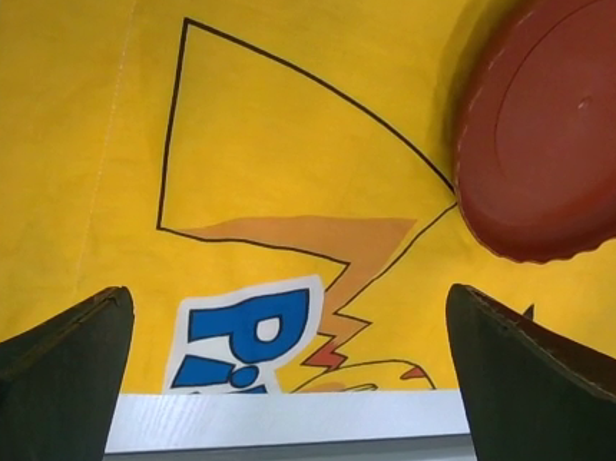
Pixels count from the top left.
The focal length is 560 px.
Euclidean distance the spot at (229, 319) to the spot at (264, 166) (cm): 8.8
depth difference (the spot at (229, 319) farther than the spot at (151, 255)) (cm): 3.9
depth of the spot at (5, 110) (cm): 19.1
